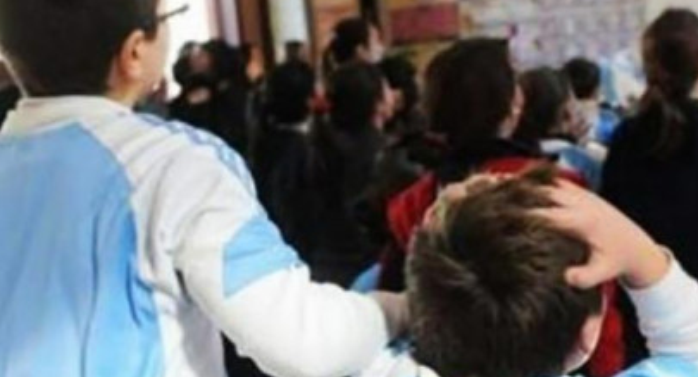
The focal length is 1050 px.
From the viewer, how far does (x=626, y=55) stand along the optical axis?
20.5 feet

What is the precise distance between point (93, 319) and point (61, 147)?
0.16 metres

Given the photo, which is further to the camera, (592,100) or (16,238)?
(592,100)

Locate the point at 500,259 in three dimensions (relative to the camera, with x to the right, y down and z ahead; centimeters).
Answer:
(13, 6, 89)

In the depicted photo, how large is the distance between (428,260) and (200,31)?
641 centimetres

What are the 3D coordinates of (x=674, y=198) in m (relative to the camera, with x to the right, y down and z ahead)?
(0.67, 0.02, 2.11)

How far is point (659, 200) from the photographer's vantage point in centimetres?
213

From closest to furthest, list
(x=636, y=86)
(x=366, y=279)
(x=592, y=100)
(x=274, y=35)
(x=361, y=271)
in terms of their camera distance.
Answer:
(x=366, y=279), (x=361, y=271), (x=592, y=100), (x=636, y=86), (x=274, y=35)

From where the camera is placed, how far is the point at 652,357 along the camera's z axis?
1.00 metres

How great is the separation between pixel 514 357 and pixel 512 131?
1013mm

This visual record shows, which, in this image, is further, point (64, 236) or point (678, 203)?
point (678, 203)

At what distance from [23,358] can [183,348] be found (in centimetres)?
14

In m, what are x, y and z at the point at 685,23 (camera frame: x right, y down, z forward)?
(0.74, -0.37, 2.27)

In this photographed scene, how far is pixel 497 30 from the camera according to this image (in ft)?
23.1

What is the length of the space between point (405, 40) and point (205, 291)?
6651 millimetres

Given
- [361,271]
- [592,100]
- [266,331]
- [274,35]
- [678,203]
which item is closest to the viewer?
[266,331]

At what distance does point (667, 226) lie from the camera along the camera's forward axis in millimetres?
2126

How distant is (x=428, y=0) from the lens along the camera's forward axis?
7.25m

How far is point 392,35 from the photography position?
24.6 ft

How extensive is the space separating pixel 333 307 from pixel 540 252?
0.19 meters

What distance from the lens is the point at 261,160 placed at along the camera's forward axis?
3.31 metres

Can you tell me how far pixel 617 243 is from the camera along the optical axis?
92 centimetres

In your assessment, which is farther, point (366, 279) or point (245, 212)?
point (366, 279)
